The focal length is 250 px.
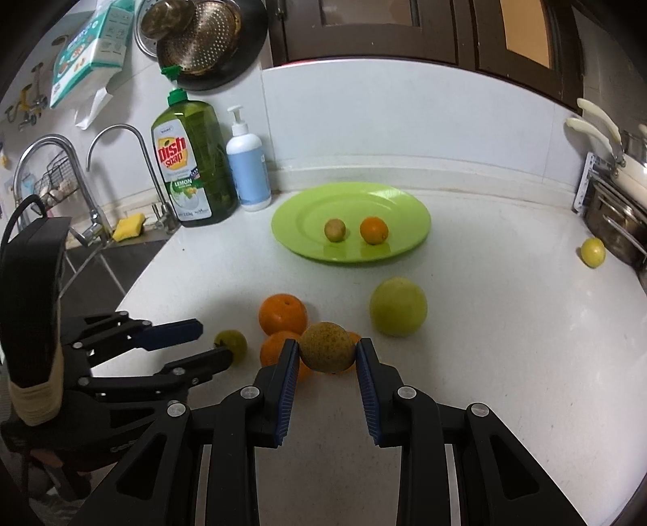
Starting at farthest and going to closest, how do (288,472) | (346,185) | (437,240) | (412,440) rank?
(346,185) → (437,240) → (288,472) → (412,440)

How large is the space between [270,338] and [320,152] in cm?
37.1

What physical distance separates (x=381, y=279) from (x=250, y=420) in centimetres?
21.8

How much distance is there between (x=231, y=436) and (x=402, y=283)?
17.1 centimetres

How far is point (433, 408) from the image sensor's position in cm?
6.7

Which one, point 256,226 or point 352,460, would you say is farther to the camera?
point 256,226

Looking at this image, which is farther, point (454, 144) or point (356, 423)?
point (454, 144)

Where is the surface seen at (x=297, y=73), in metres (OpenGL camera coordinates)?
(-0.051, 0.350, -0.319)

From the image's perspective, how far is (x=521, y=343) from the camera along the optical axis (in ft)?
0.60

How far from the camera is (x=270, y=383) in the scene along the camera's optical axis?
0.09m

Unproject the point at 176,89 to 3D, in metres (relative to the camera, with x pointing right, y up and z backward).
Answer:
(-0.243, 0.305, -0.261)

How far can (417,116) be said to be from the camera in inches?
13.96

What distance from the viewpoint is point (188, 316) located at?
247 millimetres

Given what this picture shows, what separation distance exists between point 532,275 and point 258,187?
0.43m

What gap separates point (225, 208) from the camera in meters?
0.40

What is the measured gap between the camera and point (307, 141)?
409 mm

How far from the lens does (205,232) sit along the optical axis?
0.38 meters

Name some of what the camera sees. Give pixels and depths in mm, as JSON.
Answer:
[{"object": "green bottle", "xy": [190, 162], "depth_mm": 318}]
